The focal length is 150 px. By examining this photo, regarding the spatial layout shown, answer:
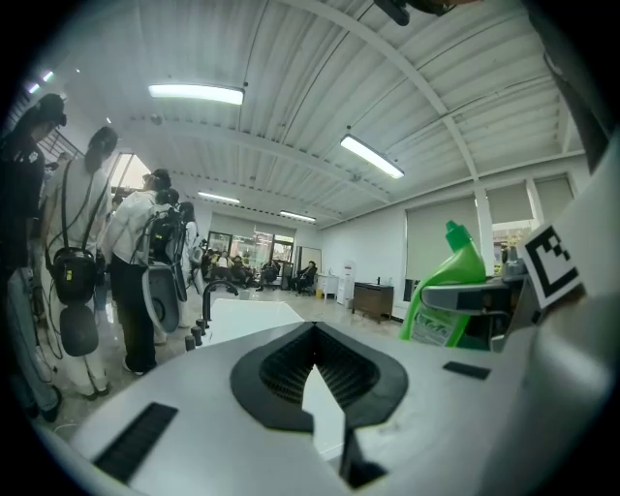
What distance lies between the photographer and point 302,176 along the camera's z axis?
3.017m

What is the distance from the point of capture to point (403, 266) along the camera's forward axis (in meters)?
2.936

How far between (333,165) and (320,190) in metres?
1.057

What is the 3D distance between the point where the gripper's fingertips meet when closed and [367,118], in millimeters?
2293

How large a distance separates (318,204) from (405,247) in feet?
8.932

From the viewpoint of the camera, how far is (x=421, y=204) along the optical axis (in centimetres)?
266.0

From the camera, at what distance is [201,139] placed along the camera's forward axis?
1.867 metres

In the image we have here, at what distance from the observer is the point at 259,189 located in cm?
372.8

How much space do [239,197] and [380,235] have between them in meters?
4.025

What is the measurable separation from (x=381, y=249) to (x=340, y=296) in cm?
180.5

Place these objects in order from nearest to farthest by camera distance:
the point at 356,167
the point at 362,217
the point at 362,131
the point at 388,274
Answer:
the point at 362,131 → the point at 356,167 → the point at 388,274 → the point at 362,217

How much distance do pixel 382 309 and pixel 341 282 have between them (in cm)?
163.9

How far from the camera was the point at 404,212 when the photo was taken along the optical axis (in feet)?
10.000

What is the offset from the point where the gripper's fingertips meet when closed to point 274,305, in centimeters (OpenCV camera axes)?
(-40.6, 54.4, 136.9)

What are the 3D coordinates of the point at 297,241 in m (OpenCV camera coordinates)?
(-0.489, -0.281, 5.045)

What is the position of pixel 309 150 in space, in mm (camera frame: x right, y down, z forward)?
(-41, -1678, 2192)

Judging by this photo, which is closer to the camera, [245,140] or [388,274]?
[245,140]

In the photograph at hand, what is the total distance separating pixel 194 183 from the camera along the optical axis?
3122 millimetres

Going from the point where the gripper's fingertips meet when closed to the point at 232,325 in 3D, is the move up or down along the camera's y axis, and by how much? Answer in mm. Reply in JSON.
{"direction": "down", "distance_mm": 449}

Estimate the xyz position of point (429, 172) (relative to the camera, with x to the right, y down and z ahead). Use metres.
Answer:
(2.172, -1.424, 2.084)

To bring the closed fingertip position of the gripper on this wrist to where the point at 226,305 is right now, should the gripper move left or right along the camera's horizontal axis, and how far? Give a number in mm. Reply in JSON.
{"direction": "left", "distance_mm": 790}

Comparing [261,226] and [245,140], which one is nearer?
[245,140]

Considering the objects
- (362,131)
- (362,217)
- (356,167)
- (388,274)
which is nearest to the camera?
(362,131)

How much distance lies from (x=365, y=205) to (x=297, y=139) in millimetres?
2629

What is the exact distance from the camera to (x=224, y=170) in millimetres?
2891

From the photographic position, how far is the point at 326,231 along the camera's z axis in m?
5.789
